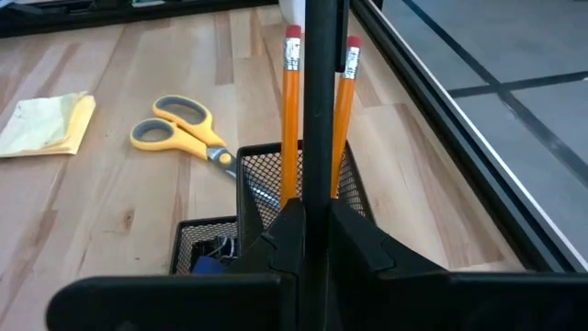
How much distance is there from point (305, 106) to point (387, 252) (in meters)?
0.052

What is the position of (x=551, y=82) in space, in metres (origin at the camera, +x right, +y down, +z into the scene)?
(1.429, -0.442, 1.629)

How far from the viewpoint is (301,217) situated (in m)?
0.089

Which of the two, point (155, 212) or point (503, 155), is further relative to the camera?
point (503, 155)

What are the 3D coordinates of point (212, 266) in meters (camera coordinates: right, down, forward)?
(-0.048, 0.062, 0.179)

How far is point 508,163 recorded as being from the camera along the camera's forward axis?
1.291 metres

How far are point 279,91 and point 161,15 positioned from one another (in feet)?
0.917

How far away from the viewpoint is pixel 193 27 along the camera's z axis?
1.469 ft

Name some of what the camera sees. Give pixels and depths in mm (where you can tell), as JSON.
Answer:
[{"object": "pen", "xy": [320, 101], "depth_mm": 95}, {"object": "organizer", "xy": [265, 171]}]

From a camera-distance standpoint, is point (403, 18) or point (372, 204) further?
point (403, 18)

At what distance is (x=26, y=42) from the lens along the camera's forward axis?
44.2 centimetres

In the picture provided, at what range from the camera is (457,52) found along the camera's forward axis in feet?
6.086

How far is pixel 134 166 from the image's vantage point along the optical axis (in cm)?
27.4

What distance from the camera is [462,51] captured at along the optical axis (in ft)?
6.102

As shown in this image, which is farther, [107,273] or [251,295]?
[107,273]

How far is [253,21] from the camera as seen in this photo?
0.446 meters

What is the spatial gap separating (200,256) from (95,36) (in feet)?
1.402

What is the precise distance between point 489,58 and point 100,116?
2116 millimetres
